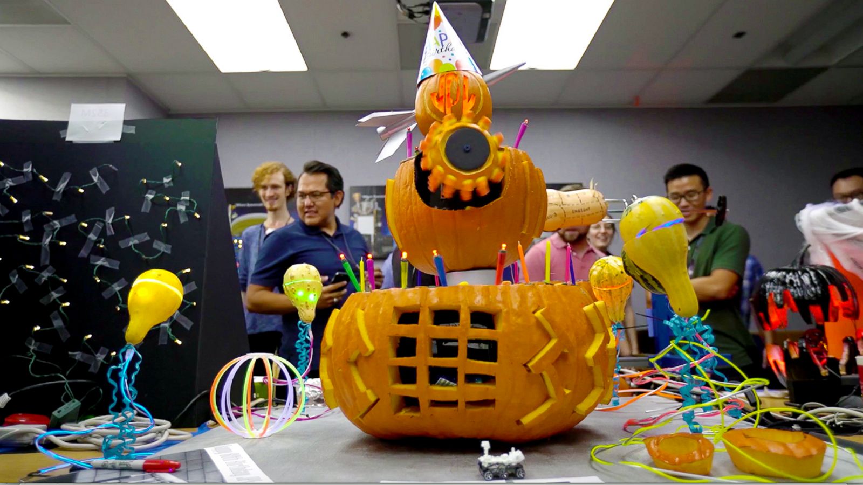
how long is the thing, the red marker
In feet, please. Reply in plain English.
0.5 feet or so.
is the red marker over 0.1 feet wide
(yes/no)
No.
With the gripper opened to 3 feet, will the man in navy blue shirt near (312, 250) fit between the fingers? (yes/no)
Yes.
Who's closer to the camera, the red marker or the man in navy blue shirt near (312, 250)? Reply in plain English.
The red marker is in front.
